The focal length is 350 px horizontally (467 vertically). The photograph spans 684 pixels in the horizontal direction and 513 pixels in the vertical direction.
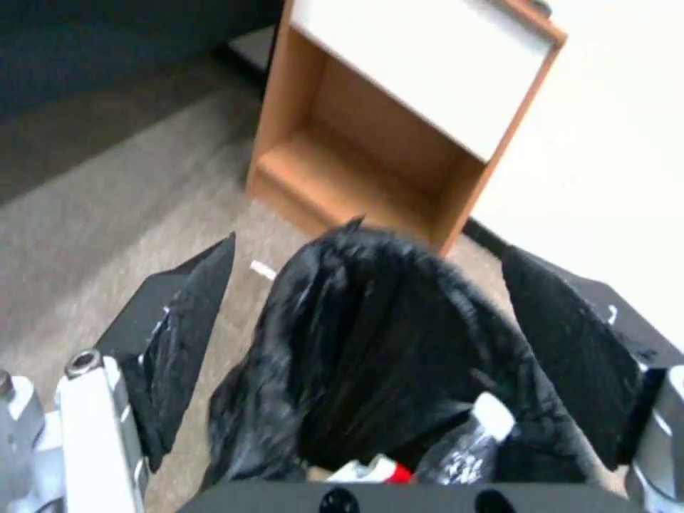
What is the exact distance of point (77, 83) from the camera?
0.40 metres

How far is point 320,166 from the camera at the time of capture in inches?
30.57

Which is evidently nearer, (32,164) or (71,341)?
(71,341)

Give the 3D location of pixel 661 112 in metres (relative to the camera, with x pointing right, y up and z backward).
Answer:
(0.730, 0.243, -0.783)

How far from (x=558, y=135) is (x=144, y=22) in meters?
0.90

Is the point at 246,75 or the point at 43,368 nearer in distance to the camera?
the point at 43,368

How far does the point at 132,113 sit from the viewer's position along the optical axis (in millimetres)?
717

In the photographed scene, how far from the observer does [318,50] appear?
0.75 m

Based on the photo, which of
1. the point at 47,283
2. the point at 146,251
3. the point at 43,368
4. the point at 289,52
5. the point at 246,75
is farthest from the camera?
the point at 246,75

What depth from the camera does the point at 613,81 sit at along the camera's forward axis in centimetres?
78.8

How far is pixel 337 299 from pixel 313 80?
0.62 m

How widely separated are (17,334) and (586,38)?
1.09 m

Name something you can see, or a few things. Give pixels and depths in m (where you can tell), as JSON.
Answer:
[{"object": "red-and-white wrapper", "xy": [378, 471]}, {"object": "black liner", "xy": [370, 342], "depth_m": 0.349}]

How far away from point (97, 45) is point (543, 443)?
0.56 m

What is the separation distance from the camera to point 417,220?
0.81 m

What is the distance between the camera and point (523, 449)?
0.972 feet

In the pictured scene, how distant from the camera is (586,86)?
2.644 ft

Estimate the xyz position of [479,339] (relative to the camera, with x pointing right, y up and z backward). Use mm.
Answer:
(129, -59, -324)
